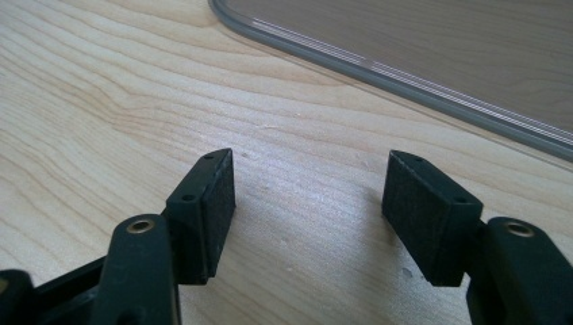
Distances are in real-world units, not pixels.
Q: How far would I have to move to get from pixel column 75, row 33 to pixel column 143, row 149 in a straight line? A rough figure will do.
A: 9 cm
Q: For this image, determine the depth of pixel column 256, row 211. A rough figure will do.
A: 11 cm
Q: Please report how much more distance separates the camera from pixel column 75, row 33 than from pixel column 143, row 149. A rough figure will do.
A: 4 cm
Q: Where along the depth axis is pixel column 241, row 56, counting from the camera? A rough figure will do.
A: 15 cm
Q: What is the depth value of pixel column 497, row 67? A rough figure will do.
A: 14 cm
